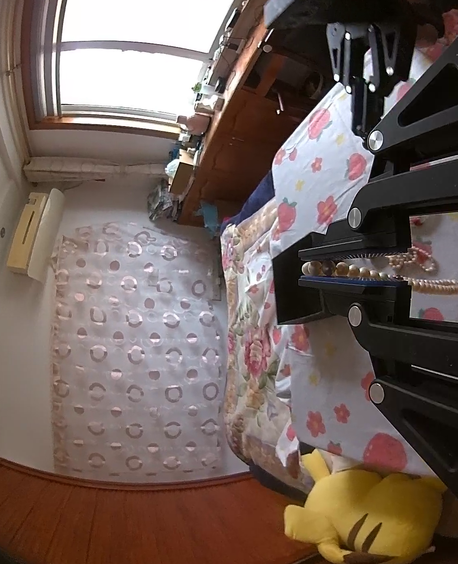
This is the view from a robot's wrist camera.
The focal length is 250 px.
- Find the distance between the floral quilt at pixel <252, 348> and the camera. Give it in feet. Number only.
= 4.0
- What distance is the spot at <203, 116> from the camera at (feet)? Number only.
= 5.0
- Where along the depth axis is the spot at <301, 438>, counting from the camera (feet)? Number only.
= 1.4
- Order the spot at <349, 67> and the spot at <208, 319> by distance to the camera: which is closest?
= spot at <349, 67>
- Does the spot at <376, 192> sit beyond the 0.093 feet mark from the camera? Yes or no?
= yes
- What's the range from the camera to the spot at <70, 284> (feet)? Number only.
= 6.1
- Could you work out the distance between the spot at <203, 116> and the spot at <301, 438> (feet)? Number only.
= 6.3
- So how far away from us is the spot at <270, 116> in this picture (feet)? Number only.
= 4.3
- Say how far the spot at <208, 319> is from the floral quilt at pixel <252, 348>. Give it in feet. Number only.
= 3.5
